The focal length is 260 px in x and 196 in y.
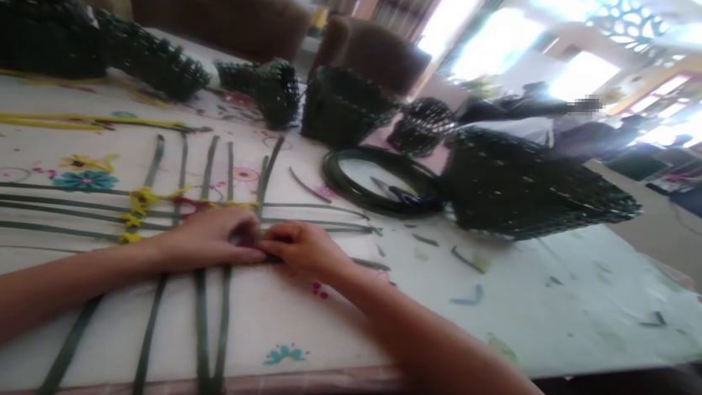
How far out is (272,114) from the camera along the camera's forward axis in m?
0.63

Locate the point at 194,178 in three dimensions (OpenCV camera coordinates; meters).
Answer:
(-0.240, -0.040, 0.385)

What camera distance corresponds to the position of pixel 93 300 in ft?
0.61

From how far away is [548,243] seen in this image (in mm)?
658

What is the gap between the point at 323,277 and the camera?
0.829ft

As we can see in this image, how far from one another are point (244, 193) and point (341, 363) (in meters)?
0.32

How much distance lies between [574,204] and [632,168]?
2456 millimetres

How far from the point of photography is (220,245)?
24.6cm

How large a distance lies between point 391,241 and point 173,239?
324 mm

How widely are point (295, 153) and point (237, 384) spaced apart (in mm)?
513

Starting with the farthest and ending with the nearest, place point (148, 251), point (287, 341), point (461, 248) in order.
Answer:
point (461, 248) > point (287, 341) > point (148, 251)

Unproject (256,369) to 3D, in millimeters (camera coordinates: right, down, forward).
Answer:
(-82, 200, 197)

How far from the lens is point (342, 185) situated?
1.635ft

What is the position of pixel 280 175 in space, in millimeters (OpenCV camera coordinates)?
(-129, -53, 480)

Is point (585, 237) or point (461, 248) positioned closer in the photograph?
point (461, 248)

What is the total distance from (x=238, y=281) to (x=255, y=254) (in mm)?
43

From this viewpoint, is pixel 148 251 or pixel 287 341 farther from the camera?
pixel 287 341

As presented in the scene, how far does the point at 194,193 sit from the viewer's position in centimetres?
36.2

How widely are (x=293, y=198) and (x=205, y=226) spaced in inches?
7.45

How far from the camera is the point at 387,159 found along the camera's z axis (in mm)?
665

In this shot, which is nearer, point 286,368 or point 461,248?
point 286,368

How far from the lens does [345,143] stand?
641 mm

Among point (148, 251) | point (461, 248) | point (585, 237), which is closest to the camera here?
point (148, 251)
